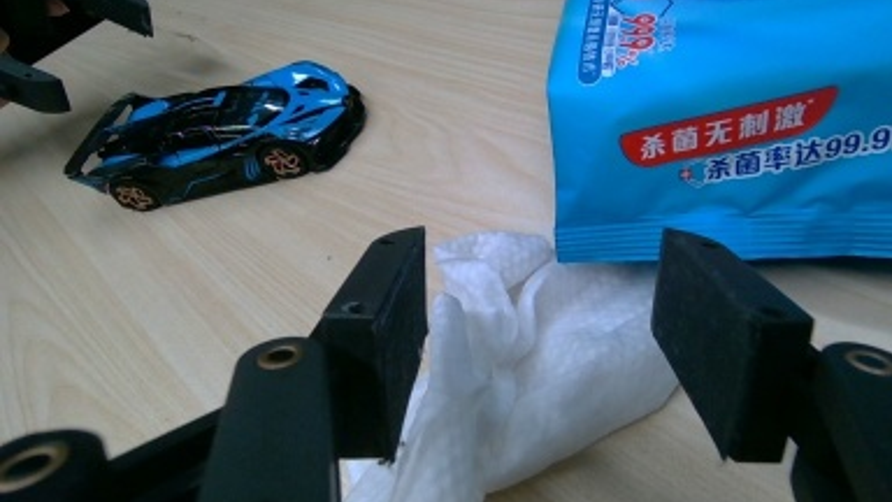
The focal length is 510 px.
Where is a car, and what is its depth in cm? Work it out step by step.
Position in the image: (173, 149)
Opposite edges: (65, 168), (362, 101)
Size in the image = √((362 - 65)² + (168 - 101)²) = 304 px
Physical size ≈ 15.7 cm
Distance = focal length · physical size / size in the image = 510 · 15.7 / 304 = 26.3 cm
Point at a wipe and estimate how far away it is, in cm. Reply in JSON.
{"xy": [549, 370], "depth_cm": 14.0}
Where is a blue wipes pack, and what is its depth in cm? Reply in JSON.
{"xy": [767, 75], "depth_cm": 12.0}
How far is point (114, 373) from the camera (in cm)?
20.2
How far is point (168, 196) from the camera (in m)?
0.262
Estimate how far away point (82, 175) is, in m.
0.255
